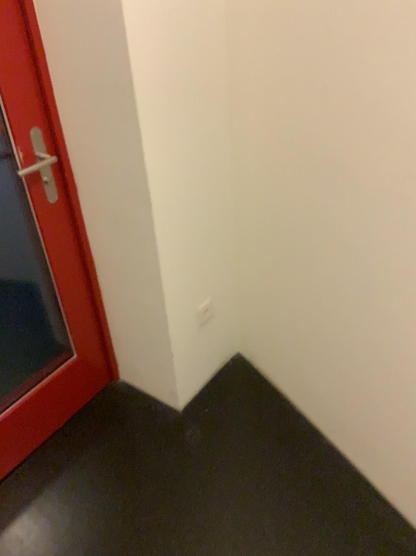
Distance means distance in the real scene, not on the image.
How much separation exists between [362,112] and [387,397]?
2.56ft

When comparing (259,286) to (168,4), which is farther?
(259,286)

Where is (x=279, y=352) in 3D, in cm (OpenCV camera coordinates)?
(26, 28, 195)

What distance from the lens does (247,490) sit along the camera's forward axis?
5.63 feet

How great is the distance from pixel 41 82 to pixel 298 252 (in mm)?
878

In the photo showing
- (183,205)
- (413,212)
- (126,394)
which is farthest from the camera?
(126,394)

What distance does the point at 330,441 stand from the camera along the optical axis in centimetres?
184

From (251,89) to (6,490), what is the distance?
150 cm

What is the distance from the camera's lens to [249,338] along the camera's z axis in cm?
212

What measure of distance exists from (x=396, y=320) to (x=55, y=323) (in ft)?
3.83

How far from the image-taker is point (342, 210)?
135 cm

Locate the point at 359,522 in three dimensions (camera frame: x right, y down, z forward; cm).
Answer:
(46, 74, 161)

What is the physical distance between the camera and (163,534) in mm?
1609

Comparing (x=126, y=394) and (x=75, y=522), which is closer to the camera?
(x=75, y=522)

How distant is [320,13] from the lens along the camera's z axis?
1167 mm

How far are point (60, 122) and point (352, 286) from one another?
0.95 meters

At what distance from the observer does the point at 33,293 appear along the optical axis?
2.63 m

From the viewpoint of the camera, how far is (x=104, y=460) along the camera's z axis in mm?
1838

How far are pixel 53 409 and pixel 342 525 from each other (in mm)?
1054

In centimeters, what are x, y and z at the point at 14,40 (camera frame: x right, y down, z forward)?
(-49, -60, 133)

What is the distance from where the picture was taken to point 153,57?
1.30 metres

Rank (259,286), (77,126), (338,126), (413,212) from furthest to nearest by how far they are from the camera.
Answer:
(259,286) → (77,126) → (338,126) → (413,212)

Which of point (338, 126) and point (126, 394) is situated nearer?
point (338, 126)
